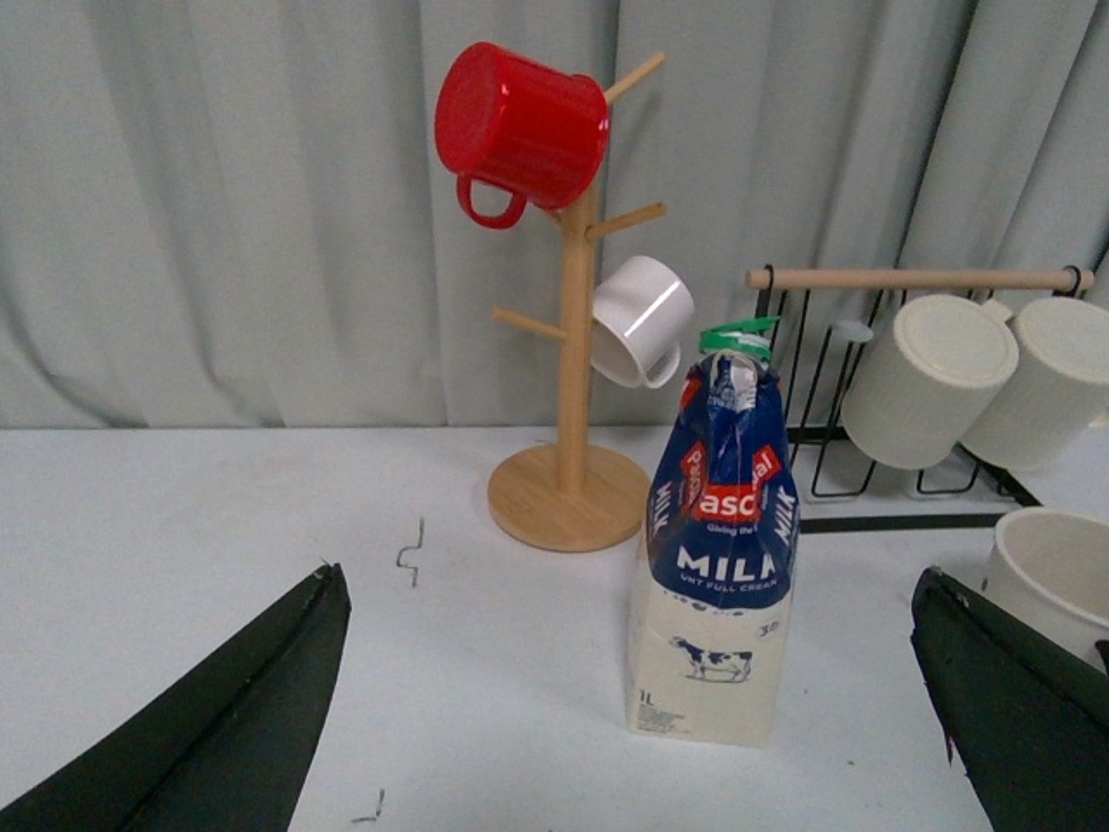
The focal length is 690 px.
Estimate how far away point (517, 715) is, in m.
0.38
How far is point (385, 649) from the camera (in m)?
0.41
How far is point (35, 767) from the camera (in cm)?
34.8
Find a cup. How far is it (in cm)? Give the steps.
Pixel: (522, 125)
Edges: (435, 116), (596, 172)
Span in pixels = sqrt((596 - 435)**2 + (172 - 116)**2) = 170 px
Physical span ~ 9.1 cm
Depth = focal length * physical span / span in pixels = 690 * 9.1 / 170 = 36.9 cm
